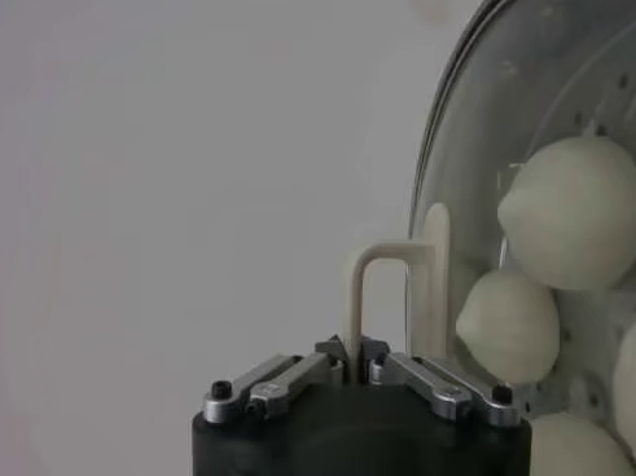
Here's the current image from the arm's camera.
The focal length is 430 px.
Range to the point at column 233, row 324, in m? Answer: 0.49
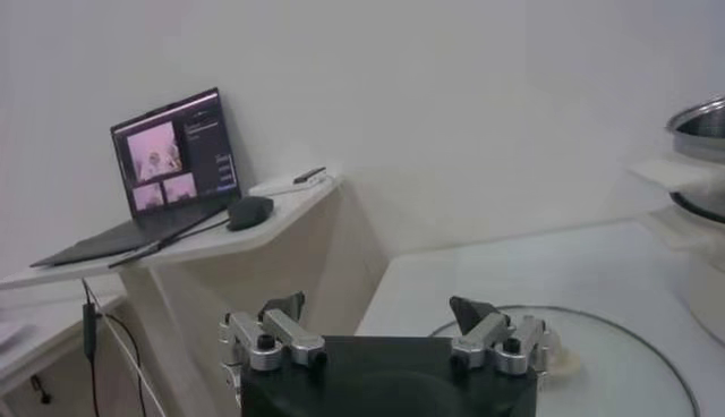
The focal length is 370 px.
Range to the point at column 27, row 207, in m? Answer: 1.14
